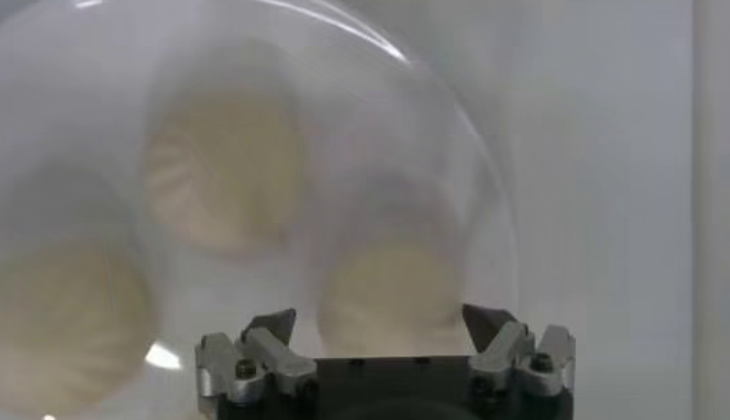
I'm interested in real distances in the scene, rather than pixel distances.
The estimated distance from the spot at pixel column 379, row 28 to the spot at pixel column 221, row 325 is 19.0 cm.
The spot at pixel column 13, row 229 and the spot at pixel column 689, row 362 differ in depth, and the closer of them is the spot at pixel column 13, row 229.
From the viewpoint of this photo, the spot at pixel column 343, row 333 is 26.0 cm away.
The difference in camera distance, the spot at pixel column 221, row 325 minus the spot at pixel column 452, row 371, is 8.5 cm.
